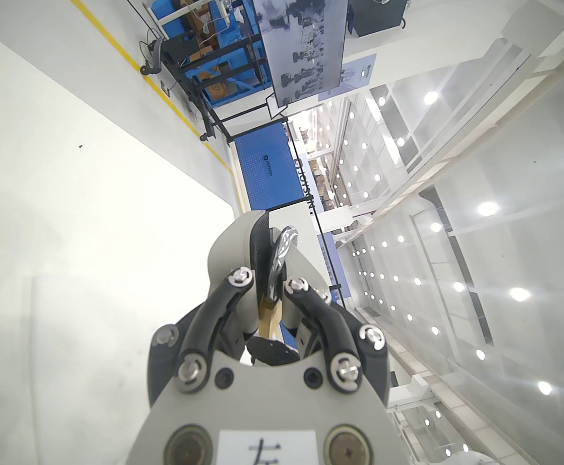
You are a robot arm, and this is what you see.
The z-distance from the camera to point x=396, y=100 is 6.60 meters.
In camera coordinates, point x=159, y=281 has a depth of 0.35 meters.
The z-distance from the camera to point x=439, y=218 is 6.84 meters.
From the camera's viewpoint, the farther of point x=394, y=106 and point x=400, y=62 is point x=394, y=106.
